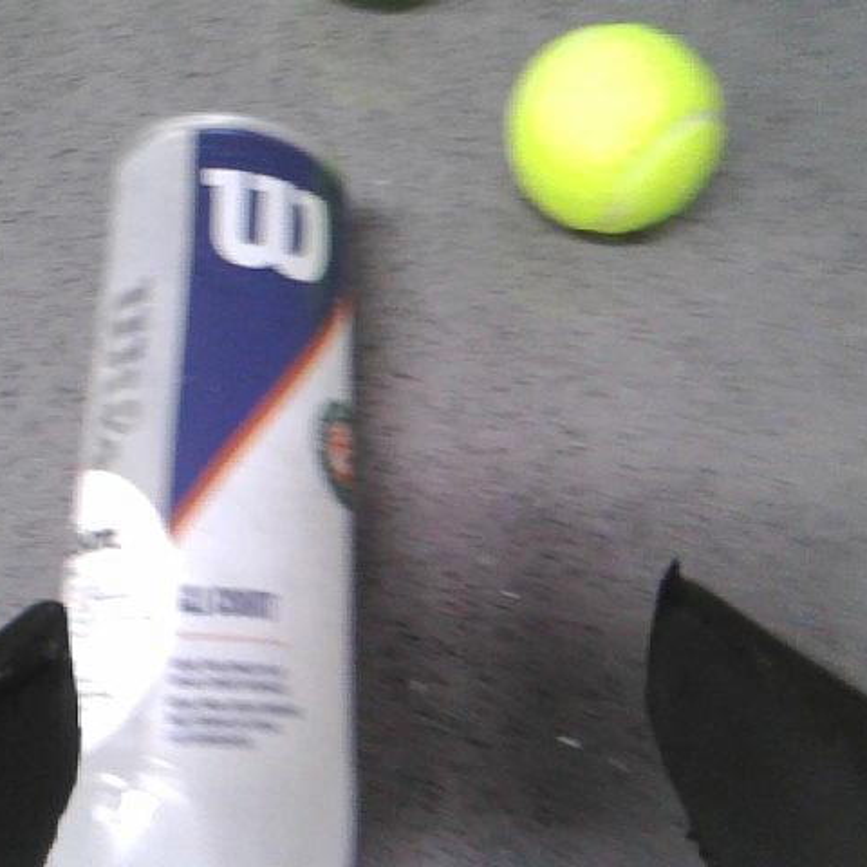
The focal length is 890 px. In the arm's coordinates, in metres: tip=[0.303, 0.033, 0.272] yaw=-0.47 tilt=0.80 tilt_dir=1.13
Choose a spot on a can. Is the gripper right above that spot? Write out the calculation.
Can: pixel (228, 524)
Where the gripper would land: (386, 755)
Gap right in the image ~ -0.035 m
Gap up in the image ~ 0.047 m
Image right, in the arm's axes = (cos(yaw), sin(yaw)) = (cos(-0.47), sin(-0.47)) = (0.892, -0.453)
Image up, in the arm's axes = (-sin(yaw), cos(yaw)) = (0.453, 0.892)
Move = gap right * image right + gap up * image up = -0.035 * (0.892, -0.453) + 0.047 * (0.453, 0.892) = (-0.010, 0.058) m
Goal = tip + move = (0.303, 0.033) + (-0.010, 0.058) = (0.293, 0.091) m
Distance to move = sqrt((-0.010)**2 + 0.058**2) = 0.059 m
Lined up (within 0.02 m)? 0.059 >= 0.02, so no
